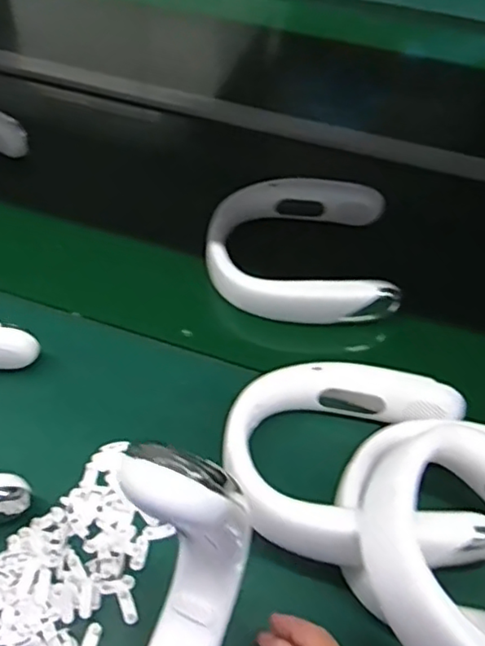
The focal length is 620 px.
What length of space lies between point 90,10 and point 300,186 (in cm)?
184.3

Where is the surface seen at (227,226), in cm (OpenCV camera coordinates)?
(-2.1, -11.8, 76.8)

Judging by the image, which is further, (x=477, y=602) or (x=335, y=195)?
(x=335, y=195)

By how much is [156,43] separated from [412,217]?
1.152 metres

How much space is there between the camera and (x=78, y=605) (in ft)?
1.532

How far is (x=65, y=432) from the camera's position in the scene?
1.885 ft

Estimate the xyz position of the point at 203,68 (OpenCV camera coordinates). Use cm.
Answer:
(-14.3, -88.9, 220.0)

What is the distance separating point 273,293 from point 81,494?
11.25 inches

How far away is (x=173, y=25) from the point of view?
212.4 centimetres

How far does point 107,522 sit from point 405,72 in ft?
6.090

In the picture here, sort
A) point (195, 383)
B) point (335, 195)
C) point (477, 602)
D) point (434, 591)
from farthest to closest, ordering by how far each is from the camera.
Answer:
point (335, 195), point (195, 383), point (477, 602), point (434, 591)

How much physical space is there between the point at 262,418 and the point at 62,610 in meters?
0.238

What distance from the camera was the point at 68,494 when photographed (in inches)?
20.73

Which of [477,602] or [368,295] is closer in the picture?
[477,602]

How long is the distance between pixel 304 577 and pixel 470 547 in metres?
0.138

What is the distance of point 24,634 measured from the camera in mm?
448

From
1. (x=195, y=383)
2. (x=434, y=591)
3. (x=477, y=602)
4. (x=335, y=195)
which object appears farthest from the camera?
(x=335, y=195)

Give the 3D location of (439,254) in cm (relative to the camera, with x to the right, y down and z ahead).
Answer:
(49.6, -17.1, 163.9)

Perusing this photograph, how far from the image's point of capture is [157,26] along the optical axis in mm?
2147

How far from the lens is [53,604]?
465 mm

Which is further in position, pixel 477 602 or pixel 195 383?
pixel 195 383

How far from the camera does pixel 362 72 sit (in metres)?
2.086

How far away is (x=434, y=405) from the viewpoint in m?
0.568
